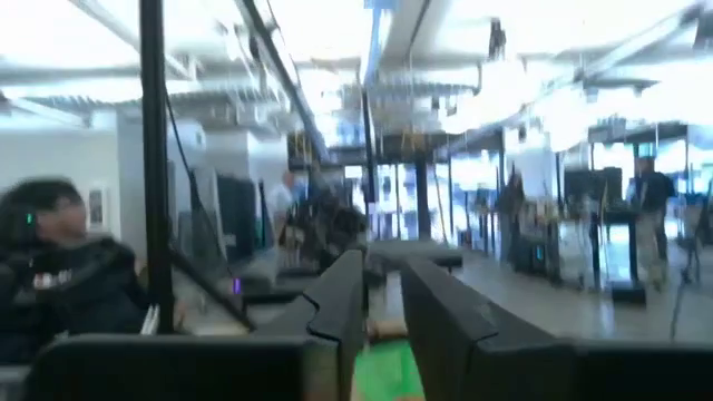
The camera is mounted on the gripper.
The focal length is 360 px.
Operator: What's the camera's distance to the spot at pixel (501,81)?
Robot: 4.34 m
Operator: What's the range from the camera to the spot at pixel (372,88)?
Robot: 4.27 m
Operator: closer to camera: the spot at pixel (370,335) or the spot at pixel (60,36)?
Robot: the spot at pixel (370,335)
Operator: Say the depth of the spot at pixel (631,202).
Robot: 3.88 m
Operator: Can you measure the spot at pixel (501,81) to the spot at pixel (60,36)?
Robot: 4.60 m
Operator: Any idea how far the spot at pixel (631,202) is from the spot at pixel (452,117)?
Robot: 2.14 m
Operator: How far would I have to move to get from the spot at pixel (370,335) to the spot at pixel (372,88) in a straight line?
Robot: 3.85 m
